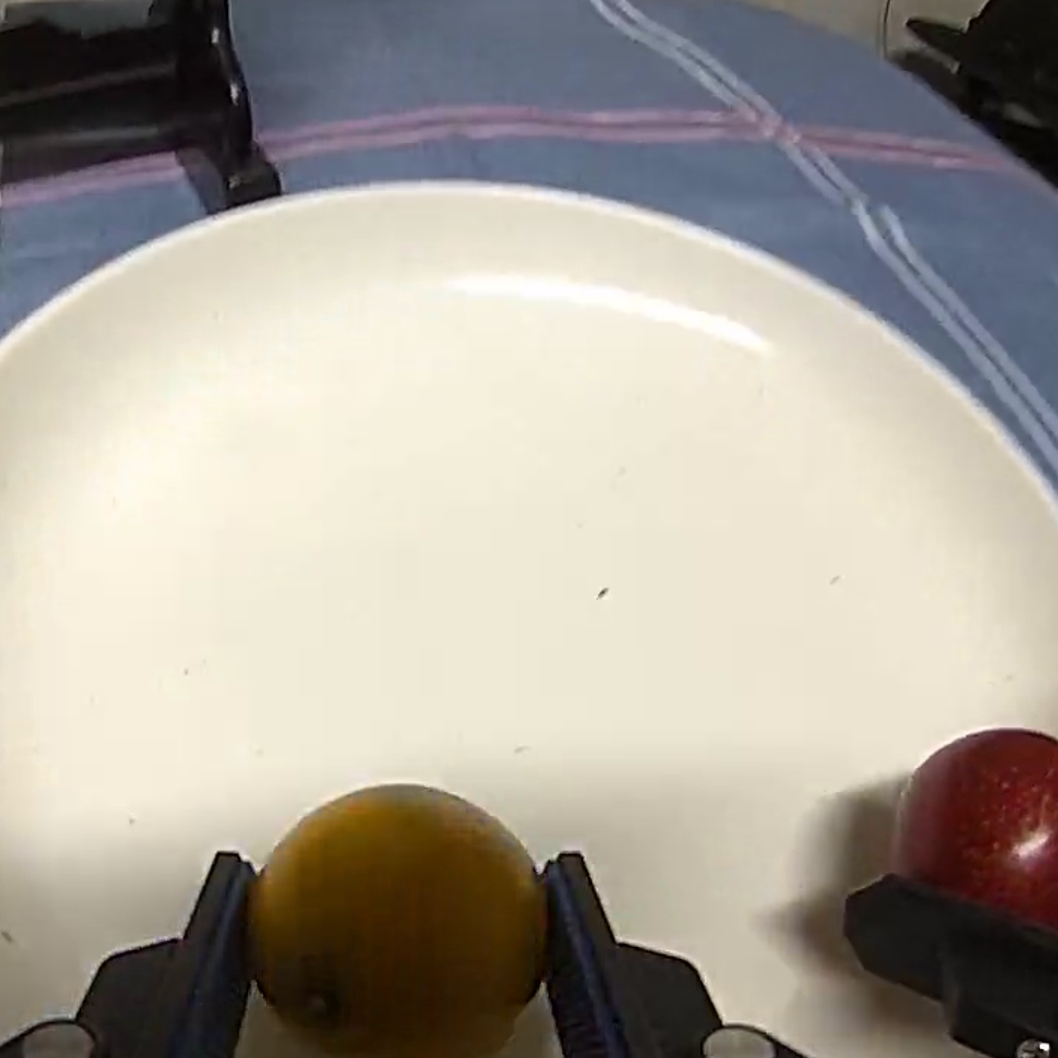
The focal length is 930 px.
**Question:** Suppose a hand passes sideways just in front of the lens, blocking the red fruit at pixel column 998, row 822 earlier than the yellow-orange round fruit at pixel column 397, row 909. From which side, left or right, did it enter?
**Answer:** right

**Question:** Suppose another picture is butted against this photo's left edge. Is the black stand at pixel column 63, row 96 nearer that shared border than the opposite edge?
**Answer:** yes

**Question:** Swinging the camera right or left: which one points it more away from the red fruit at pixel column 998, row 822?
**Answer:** left

